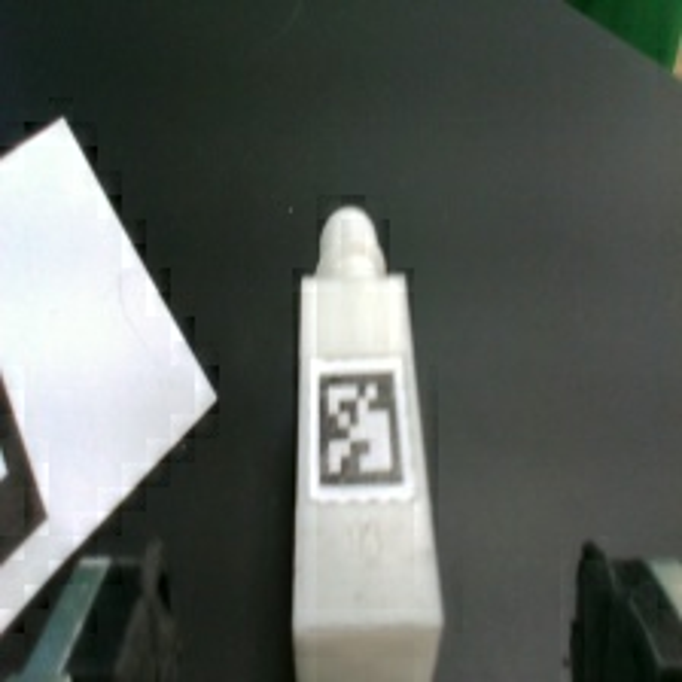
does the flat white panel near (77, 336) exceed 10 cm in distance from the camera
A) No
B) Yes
B
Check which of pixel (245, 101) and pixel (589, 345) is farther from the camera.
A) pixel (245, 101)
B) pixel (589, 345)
A
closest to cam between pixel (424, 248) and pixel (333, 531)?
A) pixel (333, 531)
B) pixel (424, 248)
A
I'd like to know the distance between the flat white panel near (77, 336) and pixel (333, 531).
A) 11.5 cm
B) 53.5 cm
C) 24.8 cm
A
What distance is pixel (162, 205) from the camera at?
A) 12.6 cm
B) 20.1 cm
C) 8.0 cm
B
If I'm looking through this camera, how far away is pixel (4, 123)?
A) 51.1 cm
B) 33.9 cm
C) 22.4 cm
C
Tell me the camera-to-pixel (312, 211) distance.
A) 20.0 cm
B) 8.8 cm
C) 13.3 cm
A
